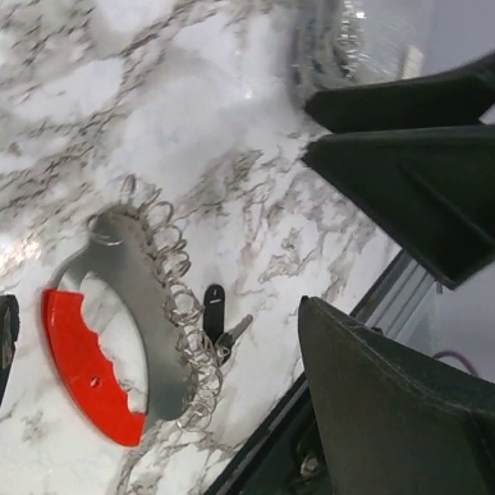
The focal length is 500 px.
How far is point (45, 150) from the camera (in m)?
0.251
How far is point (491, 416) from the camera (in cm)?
6.3
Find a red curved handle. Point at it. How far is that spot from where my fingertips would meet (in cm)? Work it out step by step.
Where the fingertips would meet: at (155, 308), depth ≈ 14.9 cm
Red curved handle: at (87, 372), depth ≈ 27.2 cm
Ahead = object depth − fingertip depth = 27.2 − 14.9 = 12.3 cm
Right of the fingertips ≈ -4.2 cm
Down from the fingertips ≈ 5.0 cm
Distance = √(ahead² + right² + down²) = √(12.3² + (-4.2)² + 5.0²) = 13.9 cm
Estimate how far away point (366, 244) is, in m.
0.545
